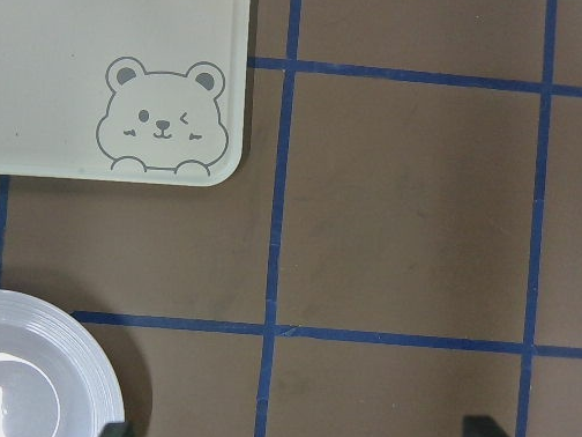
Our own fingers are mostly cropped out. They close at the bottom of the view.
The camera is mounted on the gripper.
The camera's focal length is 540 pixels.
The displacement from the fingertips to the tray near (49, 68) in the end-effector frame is 195 millimetres to the left, 171 millimetres up and 335 millimetres forward.
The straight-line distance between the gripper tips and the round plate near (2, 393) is 395 millimetres.
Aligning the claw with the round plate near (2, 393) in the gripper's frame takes 234 millimetres to the left and 113 millimetres down.
